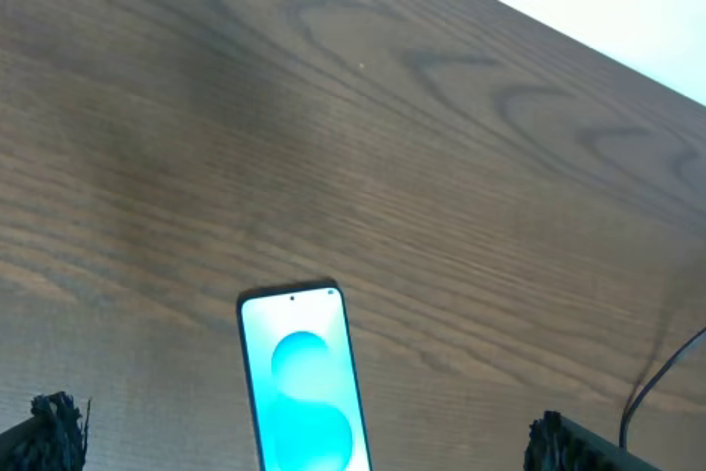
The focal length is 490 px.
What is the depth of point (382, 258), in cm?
36.9
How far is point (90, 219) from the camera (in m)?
0.299
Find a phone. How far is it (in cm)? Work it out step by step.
Position in the image: (293, 320)
Edges: (253, 417), (359, 400)
Span in pixels = sqrt((359 - 253)^2 + (417 - 400)^2) = 107 px
Real span: about 7.3 cm
Depth = focal length * real span / span in pixels = 490 * 7.3 / 107 = 33.4 cm
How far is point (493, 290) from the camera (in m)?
0.402
